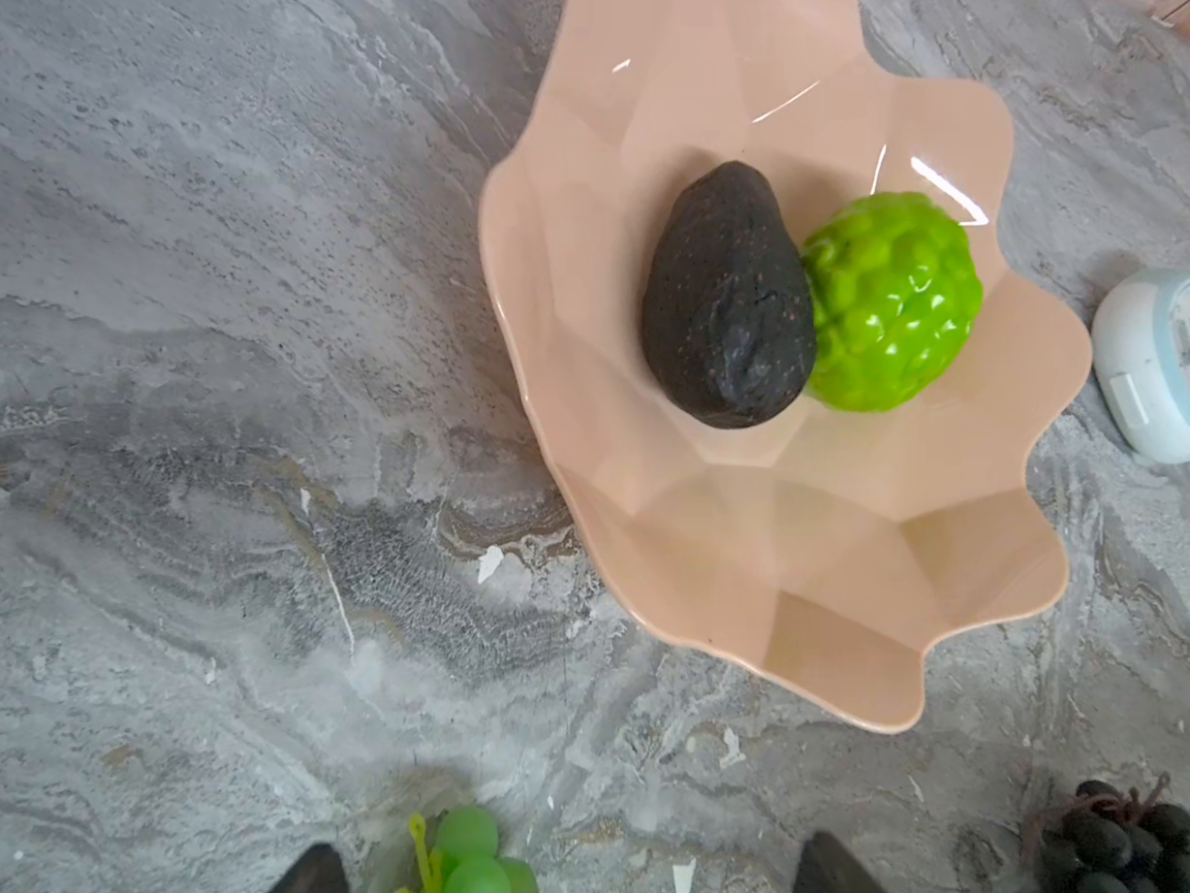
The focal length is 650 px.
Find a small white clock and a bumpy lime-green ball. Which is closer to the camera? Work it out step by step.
Small white clock: at (1166, 336), depth ≈ 35.1 cm
Bumpy lime-green ball: at (894, 284), depth ≈ 21.1 cm
Depths: 21.1 < 35.1
Answer: bumpy lime-green ball
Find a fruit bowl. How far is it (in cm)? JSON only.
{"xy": [804, 543], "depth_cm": 25.4}
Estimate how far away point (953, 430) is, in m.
0.27
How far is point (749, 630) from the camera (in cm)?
20.9
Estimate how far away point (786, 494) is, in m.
0.26
